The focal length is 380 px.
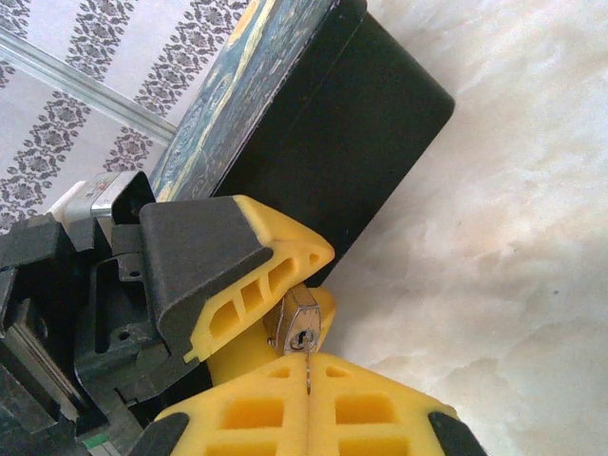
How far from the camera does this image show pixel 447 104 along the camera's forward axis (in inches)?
7.43

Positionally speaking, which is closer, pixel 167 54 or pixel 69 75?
pixel 167 54

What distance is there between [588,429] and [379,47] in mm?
154

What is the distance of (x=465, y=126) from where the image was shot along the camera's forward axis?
182 mm

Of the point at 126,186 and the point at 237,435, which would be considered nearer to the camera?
the point at 237,435

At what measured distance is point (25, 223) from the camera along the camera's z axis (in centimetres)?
11.6

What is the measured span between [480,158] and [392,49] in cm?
6.2

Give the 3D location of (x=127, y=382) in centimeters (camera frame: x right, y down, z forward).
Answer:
(-4.5, 3.9, 9.5)

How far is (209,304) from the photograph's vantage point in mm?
103

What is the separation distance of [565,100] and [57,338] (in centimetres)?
19.1

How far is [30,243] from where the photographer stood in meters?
0.10

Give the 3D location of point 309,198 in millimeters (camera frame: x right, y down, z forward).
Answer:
(3, -17, 189)

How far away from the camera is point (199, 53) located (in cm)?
64.2

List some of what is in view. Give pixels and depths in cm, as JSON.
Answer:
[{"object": "key", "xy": [309, 375], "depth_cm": 7.7}, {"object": "small brass-coloured padlock", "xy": [296, 328], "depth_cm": 12.4}]

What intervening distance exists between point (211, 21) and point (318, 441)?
652 mm

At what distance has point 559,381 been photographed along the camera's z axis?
0.11m

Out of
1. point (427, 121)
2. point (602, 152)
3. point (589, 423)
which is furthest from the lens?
point (427, 121)

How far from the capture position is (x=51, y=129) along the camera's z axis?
2.341 ft
